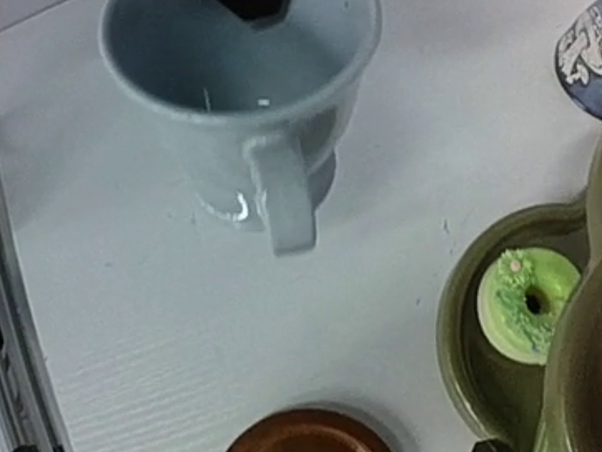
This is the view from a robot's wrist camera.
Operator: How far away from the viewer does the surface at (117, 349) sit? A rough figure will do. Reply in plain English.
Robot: Depth: 34 cm.
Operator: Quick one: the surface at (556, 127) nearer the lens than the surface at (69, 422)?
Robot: No
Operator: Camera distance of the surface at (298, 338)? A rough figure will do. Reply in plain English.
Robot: Around 34 cm.
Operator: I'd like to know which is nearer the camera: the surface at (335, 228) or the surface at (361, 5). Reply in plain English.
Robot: The surface at (361, 5) is nearer the lens.
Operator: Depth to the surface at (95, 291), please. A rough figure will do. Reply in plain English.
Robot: Estimated at 35 cm.
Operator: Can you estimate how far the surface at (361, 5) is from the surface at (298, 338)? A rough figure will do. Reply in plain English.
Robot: About 22 cm apart.
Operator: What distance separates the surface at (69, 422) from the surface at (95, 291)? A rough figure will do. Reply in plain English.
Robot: approx 9 cm
